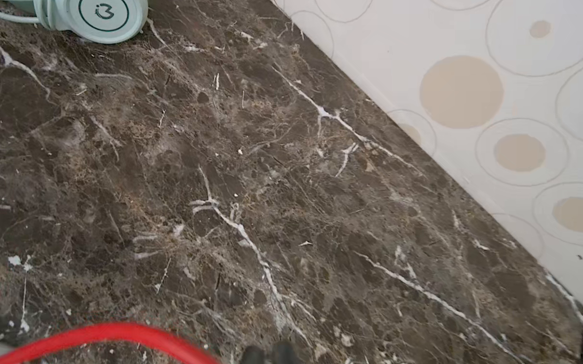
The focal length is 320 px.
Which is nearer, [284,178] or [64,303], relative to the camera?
[64,303]

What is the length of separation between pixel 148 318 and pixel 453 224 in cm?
43.3

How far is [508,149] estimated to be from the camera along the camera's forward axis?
476mm

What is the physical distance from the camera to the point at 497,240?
528mm

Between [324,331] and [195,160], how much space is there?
0.24m

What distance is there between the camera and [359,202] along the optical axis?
1.495 ft

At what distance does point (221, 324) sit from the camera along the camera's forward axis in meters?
0.33

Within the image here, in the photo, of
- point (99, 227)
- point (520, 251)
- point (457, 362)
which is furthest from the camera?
point (520, 251)

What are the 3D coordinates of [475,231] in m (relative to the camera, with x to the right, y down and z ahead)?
(0.277, 0.070, 0.518)

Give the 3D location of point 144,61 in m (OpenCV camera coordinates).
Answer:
(-0.193, -0.148, 0.409)

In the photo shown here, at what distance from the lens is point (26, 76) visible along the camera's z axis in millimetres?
344

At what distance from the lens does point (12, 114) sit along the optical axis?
1.065 ft

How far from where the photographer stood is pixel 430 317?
432 mm

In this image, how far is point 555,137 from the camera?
43.3 centimetres

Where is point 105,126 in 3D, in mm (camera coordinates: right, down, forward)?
(-216, -60, 359)

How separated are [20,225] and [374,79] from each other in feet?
1.63

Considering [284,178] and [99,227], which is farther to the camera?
[284,178]

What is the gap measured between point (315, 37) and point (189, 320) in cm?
44.4

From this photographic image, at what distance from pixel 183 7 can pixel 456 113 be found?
1.392 feet

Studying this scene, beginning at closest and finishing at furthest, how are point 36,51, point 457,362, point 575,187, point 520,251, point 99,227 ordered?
point 99,227 → point 36,51 → point 457,362 → point 575,187 → point 520,251

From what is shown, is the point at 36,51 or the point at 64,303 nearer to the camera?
the point at 64,303

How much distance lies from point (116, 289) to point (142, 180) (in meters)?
0.11

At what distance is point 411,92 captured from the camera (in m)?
0.51
